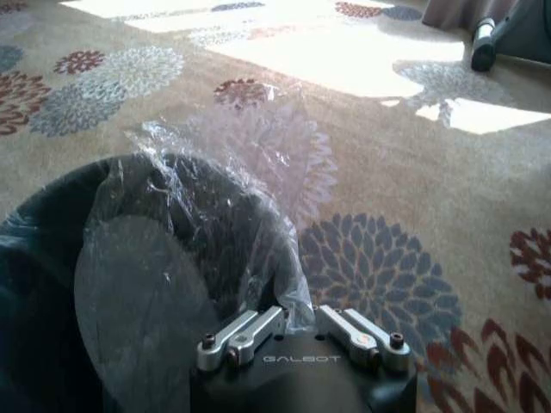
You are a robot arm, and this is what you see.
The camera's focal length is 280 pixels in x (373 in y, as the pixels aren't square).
Is pixel (494, 157) nearer to the point the photo was taken from than pixel (313, 267)? True or false?

False

Is pixel (414, 151) nearer to the point the photo was taken from than pixel (314, 219)? True or false?

False

Is pixel (85, 297) nearer to the point the photo was taken from than pixel (505, 130)? True or false?

True

Pixel (414, 59) — depth? Tell me briefly.

That's 51.1 in.

